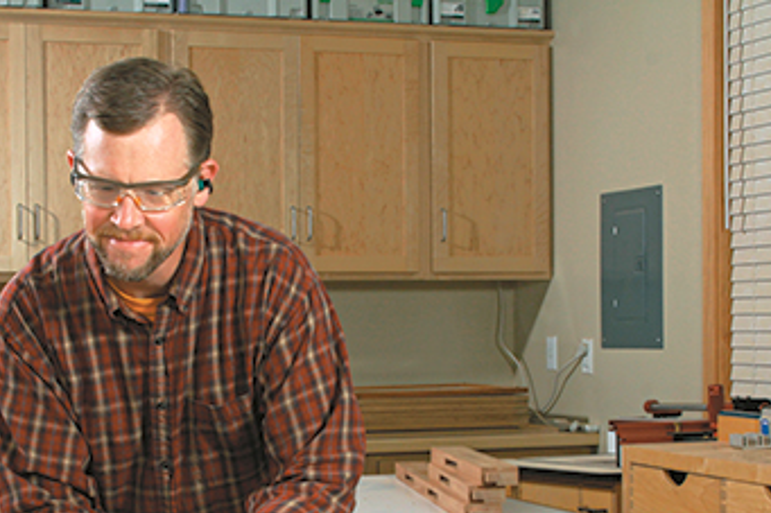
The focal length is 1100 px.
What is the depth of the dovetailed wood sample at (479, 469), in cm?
245.7
